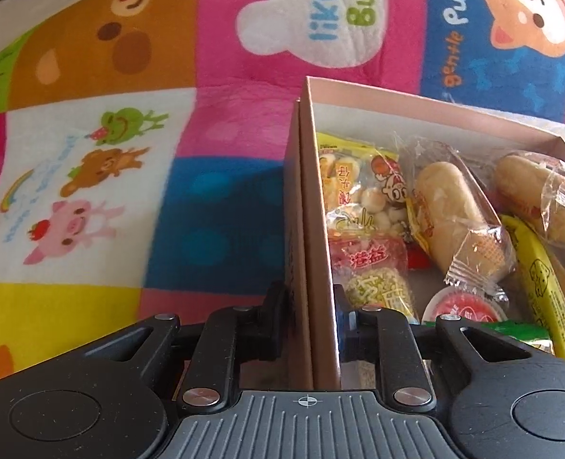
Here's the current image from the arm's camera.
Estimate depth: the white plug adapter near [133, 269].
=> I can't spot any white plug adapter.
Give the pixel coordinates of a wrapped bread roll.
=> [549, 197]
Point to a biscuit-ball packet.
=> [363, 187]
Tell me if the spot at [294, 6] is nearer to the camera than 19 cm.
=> no
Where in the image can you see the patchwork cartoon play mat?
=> [104, 187]
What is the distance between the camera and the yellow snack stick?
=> I'd estimate 13.5 cm.
